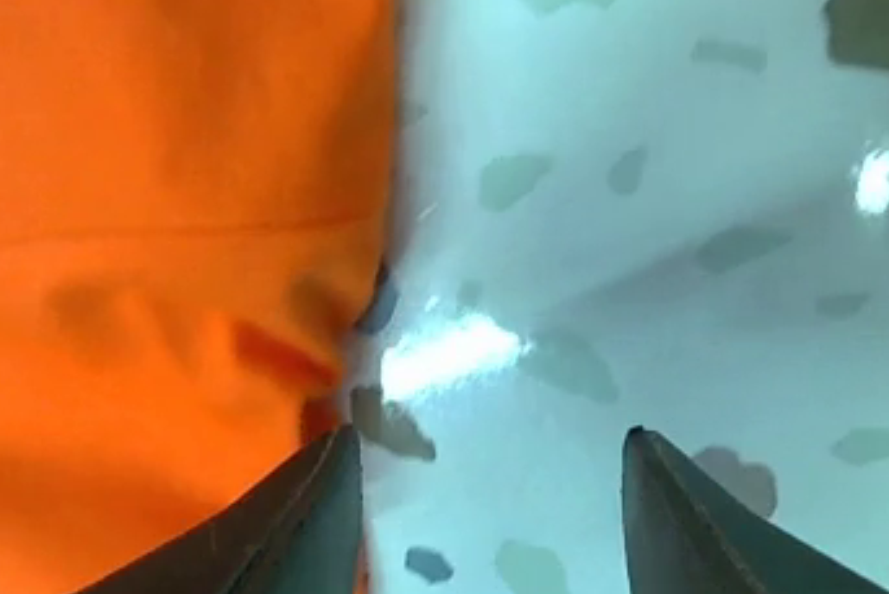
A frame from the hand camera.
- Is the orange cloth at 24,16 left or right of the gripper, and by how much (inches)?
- Probably 2.9 inches left.
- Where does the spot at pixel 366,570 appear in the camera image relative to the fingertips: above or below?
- The spot at pixel 366,570 appears below the fingertips in the camera image.
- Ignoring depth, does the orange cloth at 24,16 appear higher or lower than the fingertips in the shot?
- In the shot, the orange cloth at 24,16 appears higher than the fingertips.
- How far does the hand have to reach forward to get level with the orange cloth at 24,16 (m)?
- Something like 0.060 meters.
